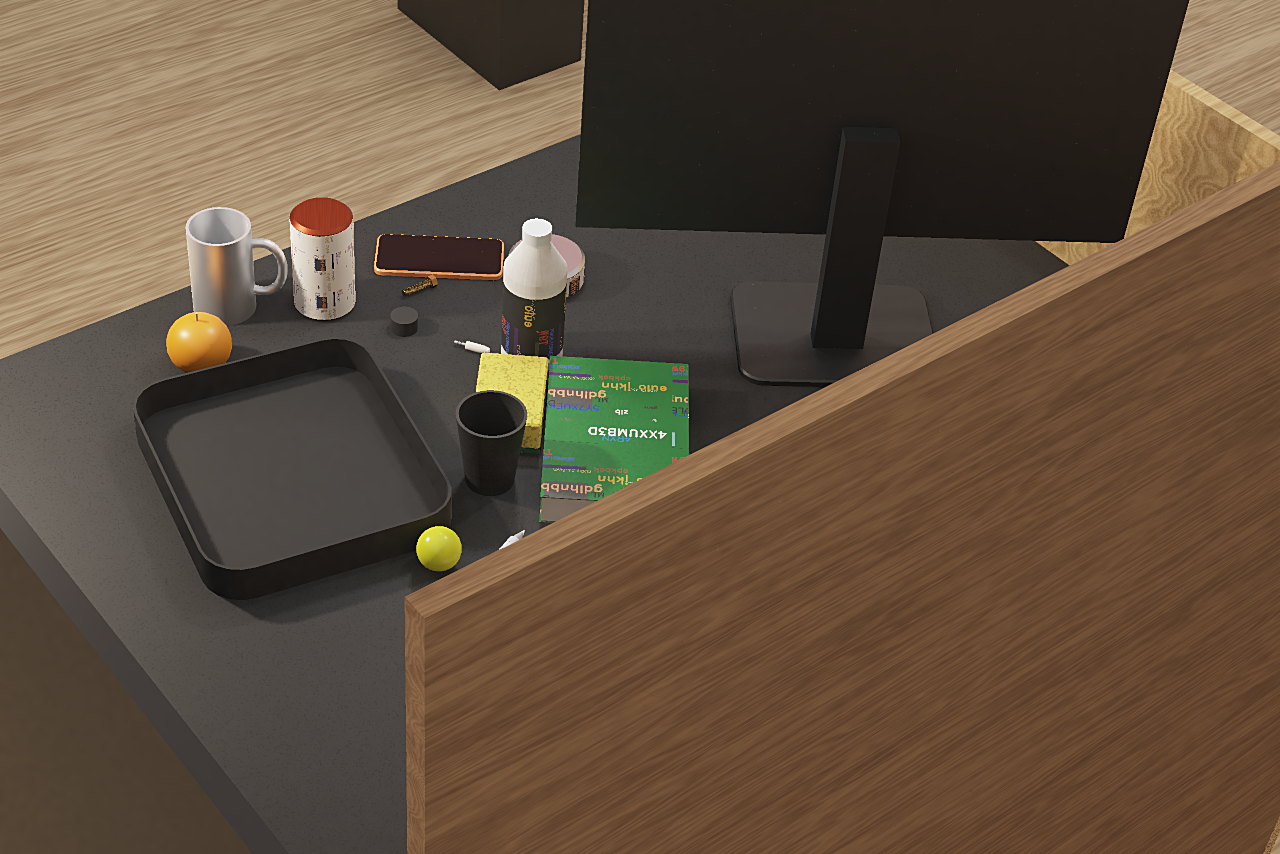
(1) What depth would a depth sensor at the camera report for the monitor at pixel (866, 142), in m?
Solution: 2.11
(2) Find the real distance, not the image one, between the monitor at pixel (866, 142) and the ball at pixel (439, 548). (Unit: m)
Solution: 0.59
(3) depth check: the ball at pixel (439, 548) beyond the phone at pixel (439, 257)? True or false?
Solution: false
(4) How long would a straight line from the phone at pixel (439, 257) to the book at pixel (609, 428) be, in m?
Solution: 0.36
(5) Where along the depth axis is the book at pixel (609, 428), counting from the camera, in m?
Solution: 2.14
